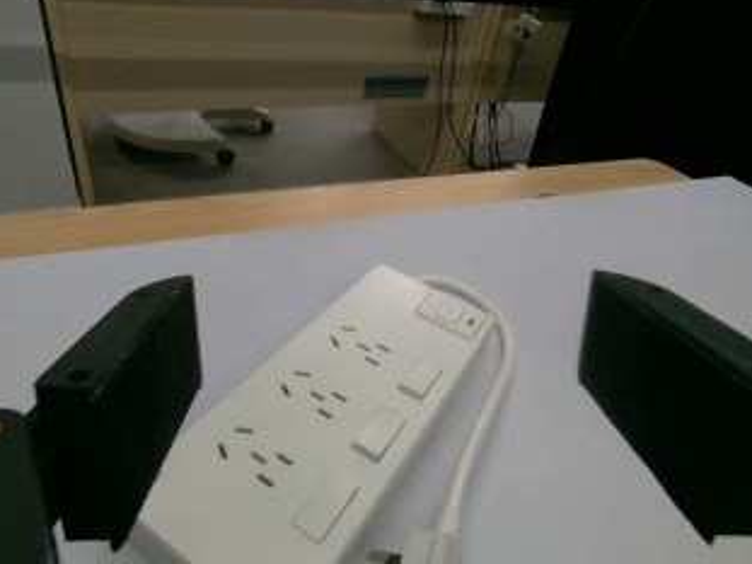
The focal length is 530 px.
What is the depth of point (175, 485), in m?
0.21
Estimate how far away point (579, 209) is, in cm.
51.2
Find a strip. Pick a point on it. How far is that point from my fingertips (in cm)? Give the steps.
Where the fingertips would meet: pixel (381, 308), depth ~ 11.4 cm
Strip: pixel (332, 419), depth ~ 24.7 cm
Ahead = object depth - fingertip depth = 24.7 - 11.4 = 13.3 cm
Right of the fingertips ~ -1.2 cm
Down from the fingertips ~ 6.1 cm
Straight-line distance = sqrt(ahead**2 + right**2 + down**2) = sqrt(13.3**2 + (-1.2)**2 + 6.1**2) = 14.7 cm
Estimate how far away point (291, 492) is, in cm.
21.6
